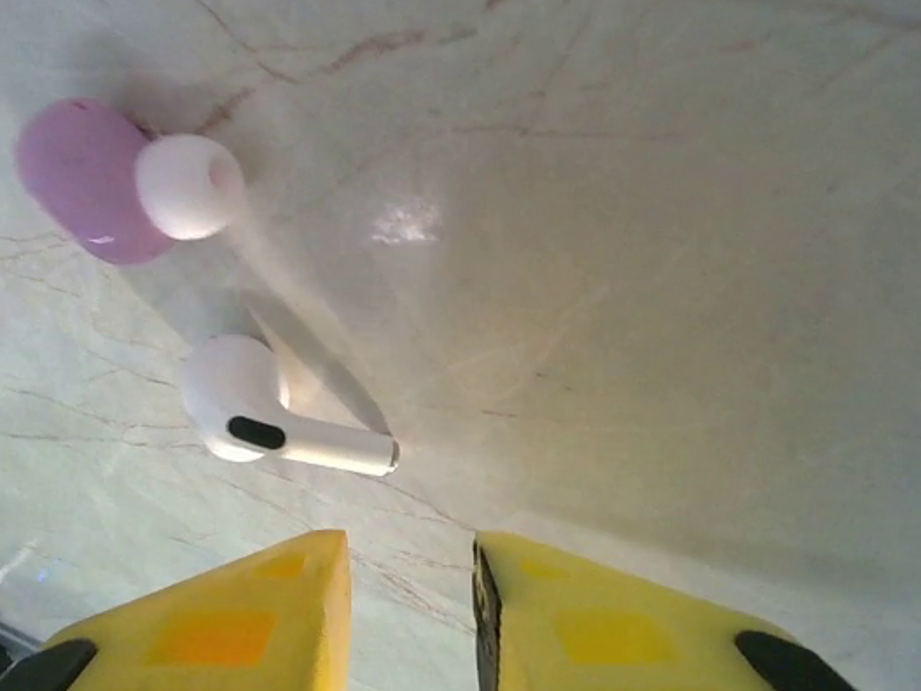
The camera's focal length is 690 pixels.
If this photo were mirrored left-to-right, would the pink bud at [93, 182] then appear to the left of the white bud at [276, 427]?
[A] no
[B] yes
A
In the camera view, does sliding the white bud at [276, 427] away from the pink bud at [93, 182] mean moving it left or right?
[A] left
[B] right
B
